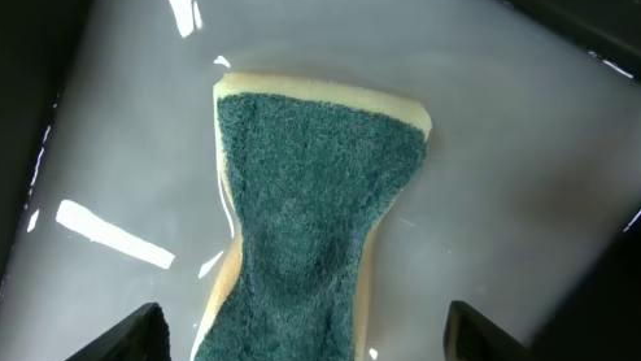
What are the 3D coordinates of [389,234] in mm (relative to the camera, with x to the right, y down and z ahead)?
(22, 17, 136)

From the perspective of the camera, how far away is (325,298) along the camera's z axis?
0.372 feet

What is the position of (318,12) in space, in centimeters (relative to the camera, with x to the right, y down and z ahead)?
(-0.1, -4.6, 11.5)

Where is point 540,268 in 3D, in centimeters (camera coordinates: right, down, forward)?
(7.1, 2.8, 13.8)

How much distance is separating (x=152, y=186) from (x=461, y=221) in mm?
98

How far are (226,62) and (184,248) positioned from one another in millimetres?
62

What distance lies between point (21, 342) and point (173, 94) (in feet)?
0.376

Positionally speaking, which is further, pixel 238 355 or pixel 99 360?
pixel 238 355

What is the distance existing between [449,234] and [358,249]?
0.039 meters

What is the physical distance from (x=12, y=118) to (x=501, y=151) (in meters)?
0.138

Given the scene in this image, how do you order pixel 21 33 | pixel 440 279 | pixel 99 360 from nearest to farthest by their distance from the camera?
pixel 99 360, pixel 21 33, pixel 440 279

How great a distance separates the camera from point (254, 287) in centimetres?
11.4

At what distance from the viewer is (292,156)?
9.8 cm

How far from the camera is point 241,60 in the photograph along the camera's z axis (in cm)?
11.9

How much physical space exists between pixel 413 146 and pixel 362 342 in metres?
0.080

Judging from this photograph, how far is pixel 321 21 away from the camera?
0.379 ft

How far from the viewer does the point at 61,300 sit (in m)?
0.147

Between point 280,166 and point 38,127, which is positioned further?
point 38,127

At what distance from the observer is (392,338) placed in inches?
5.85

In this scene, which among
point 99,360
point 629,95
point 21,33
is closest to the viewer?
point 99,360

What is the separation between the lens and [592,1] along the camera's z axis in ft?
0.307

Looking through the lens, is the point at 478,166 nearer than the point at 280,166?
No

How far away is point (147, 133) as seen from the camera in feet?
0.416
